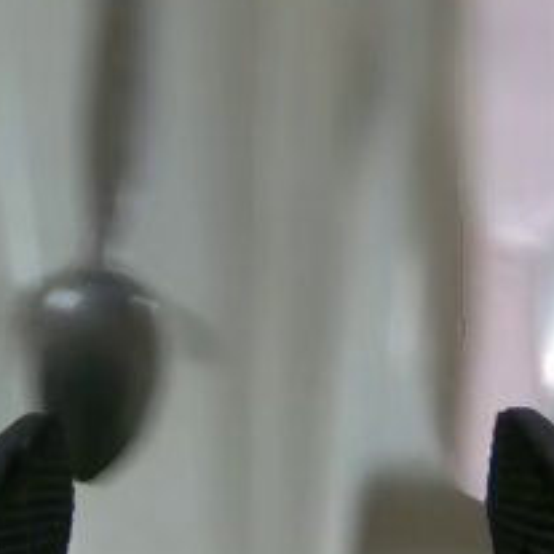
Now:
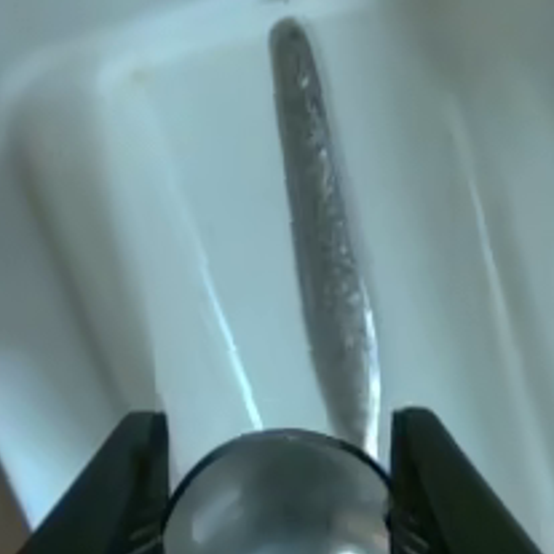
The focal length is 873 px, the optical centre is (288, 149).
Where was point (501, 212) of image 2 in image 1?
[292, 75]
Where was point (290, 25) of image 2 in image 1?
out of view
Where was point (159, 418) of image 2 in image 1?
on the gripper
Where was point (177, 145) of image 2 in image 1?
out of view
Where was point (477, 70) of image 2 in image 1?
out of view
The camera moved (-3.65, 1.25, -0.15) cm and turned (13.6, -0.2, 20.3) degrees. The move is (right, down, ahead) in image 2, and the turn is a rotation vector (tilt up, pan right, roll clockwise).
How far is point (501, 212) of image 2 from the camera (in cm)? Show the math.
In image 1: (292, 75)
Lens distortion: small
Without the rotation = (292, 75) rotated by (-13.6, 0.2, -20.3) degrees = (306, 282)
Shift in x = 306 - 501 = -195 px
Pixels from centre = 306 - 288 = 18 px
Depth = (focal length × move right - pixels from centre × move ahead) / shift = (873 × (-3.65) - 18 × (-0.15)) / (-195) = (-3186.45 - (-2.7)) / (-195) = -3183.75 / (-195) = 16.3 cm
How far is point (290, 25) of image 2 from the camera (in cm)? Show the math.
In image 1: out of view, so can't triangulate
Depth ≈ 14.9 cm
